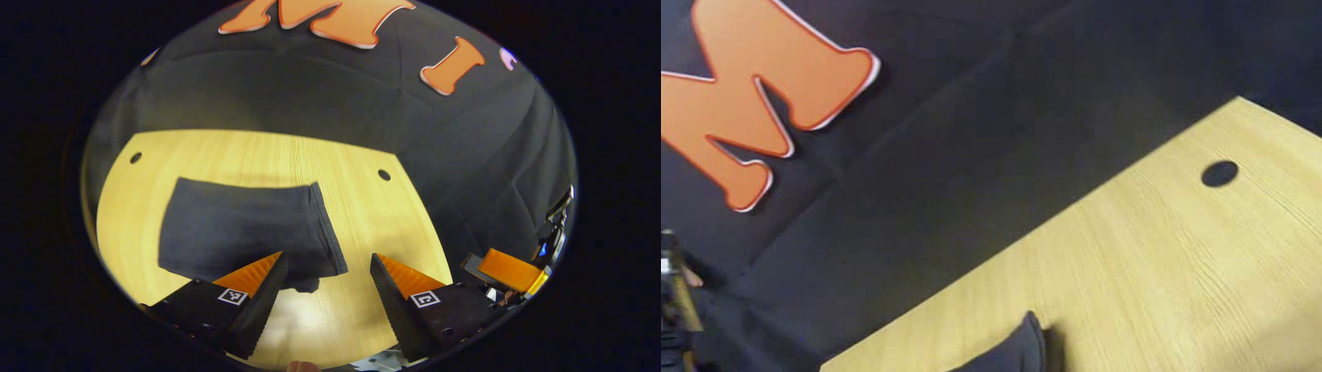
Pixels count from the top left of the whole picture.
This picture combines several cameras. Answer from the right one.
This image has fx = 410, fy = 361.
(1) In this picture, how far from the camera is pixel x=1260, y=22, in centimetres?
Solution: Estimated at 45.9 centimetres.
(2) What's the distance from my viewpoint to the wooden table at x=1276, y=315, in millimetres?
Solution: Roughly 289 millimetres.
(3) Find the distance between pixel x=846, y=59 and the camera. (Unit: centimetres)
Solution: It's 47.3 centimetres away.
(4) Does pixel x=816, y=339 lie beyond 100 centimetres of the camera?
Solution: No
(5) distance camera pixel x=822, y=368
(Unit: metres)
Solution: Roughly 0.839 metres from the viewpoint.
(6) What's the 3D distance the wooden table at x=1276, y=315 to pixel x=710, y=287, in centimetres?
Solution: They're about 95.5 centimetres apart.
